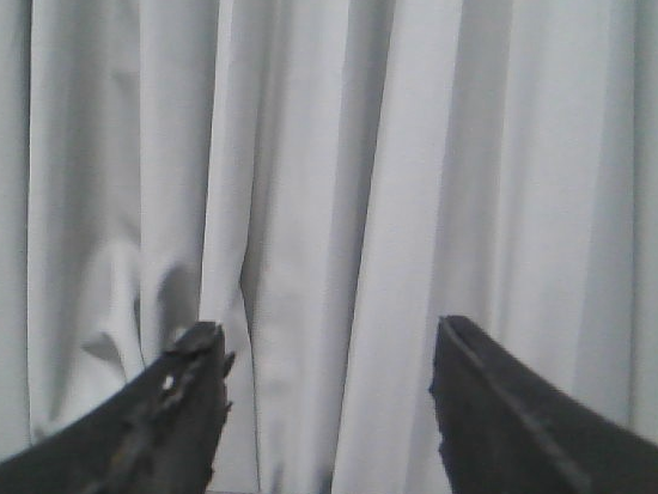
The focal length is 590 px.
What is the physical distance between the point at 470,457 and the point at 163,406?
0.049 meters

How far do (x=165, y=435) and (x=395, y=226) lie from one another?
576 mm

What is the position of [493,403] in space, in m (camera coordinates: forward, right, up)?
(0.084, 0.023, -0.022)

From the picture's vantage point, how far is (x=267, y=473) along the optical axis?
688 mm

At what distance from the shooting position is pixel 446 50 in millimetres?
614

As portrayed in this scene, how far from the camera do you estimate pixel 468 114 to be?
648 mm

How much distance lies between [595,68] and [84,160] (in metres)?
0.567

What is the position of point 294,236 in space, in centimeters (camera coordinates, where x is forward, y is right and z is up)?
(66.5, -3.9, 1.2)

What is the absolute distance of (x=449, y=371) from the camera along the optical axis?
0.343 feet

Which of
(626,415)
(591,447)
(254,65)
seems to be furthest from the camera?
(626,415)

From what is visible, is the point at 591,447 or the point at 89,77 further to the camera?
the point at 89,77

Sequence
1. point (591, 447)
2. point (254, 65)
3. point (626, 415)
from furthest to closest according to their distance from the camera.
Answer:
point (626, 415)
point (254, 65)
point (591, 447)

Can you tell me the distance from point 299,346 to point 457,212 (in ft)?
0.765

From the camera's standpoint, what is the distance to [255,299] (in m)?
0.685

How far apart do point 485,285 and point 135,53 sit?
1.568 ft

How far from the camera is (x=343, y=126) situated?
63.1 centimetres

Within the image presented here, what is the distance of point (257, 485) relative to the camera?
687 mm

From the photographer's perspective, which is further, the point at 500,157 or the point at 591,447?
the point at 500,157

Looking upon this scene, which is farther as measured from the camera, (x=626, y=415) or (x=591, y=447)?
(x=626, y=415)

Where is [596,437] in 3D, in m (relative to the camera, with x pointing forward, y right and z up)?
(0.072, 0.032, -0.022)

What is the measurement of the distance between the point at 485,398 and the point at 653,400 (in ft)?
2.313

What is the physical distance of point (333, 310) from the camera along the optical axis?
2.159 feet

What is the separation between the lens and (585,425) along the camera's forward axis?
2.93 inches
